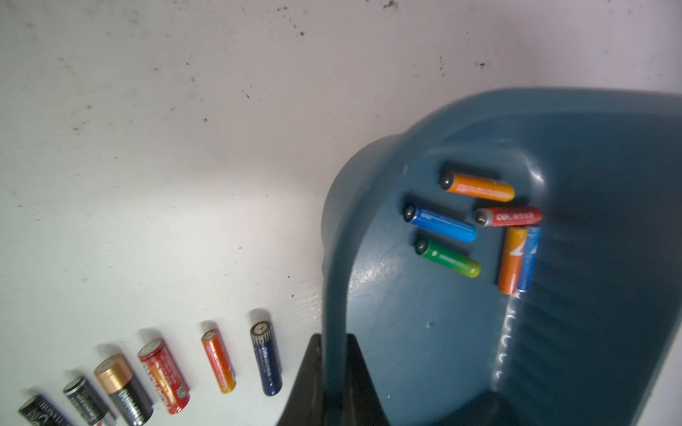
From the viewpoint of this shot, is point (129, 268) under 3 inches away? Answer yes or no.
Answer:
no
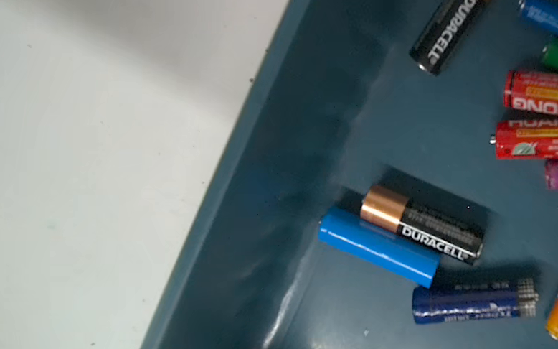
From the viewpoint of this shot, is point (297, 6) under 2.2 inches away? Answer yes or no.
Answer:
no
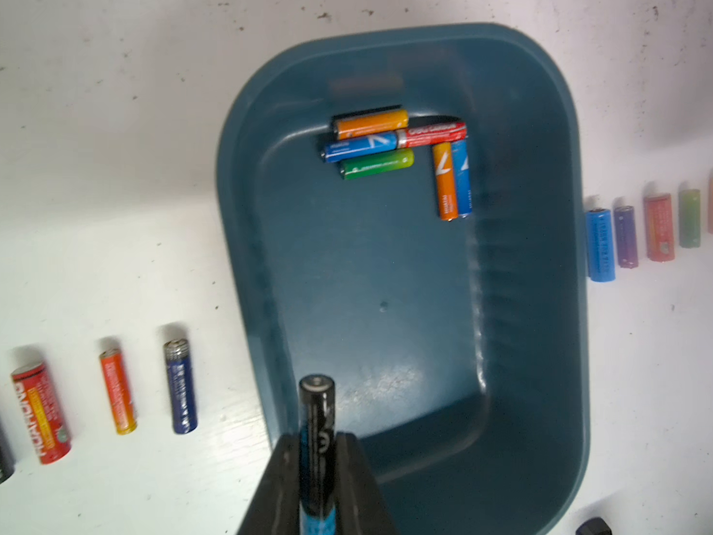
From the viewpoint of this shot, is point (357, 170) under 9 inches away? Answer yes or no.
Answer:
yes
